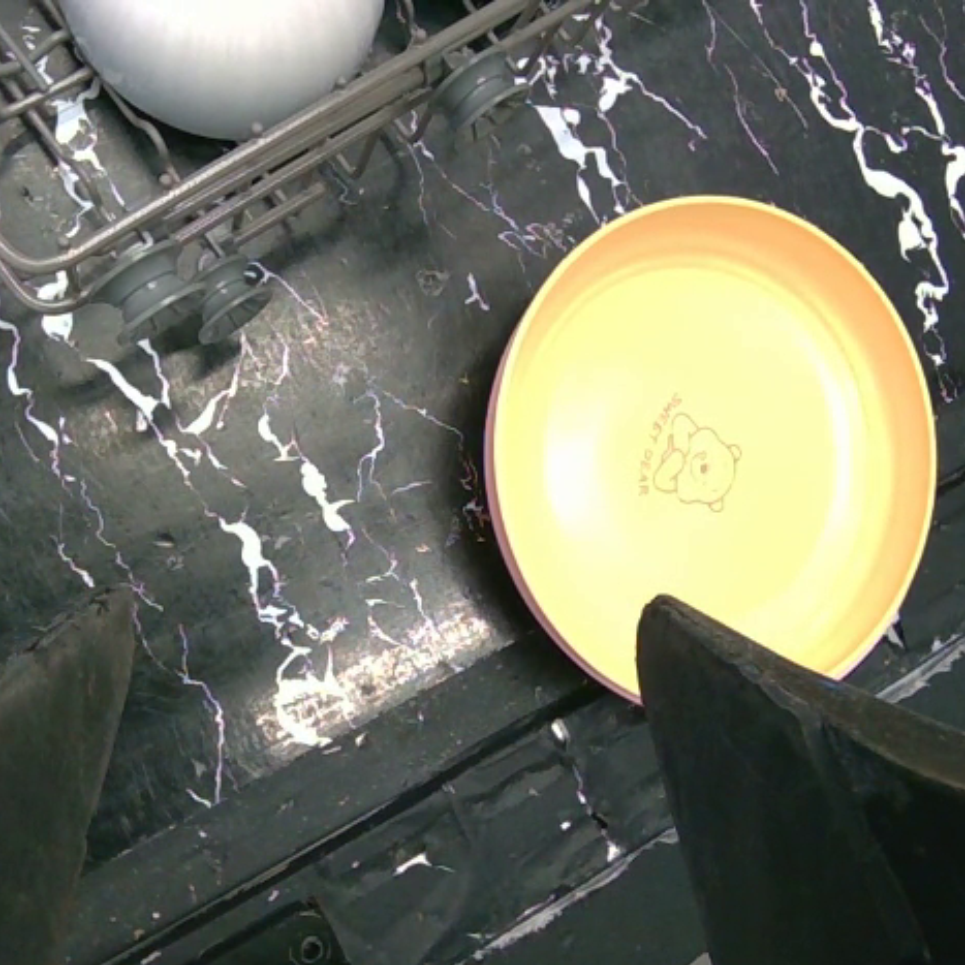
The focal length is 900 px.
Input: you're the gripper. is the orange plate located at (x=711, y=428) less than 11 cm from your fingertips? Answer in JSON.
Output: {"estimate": false}
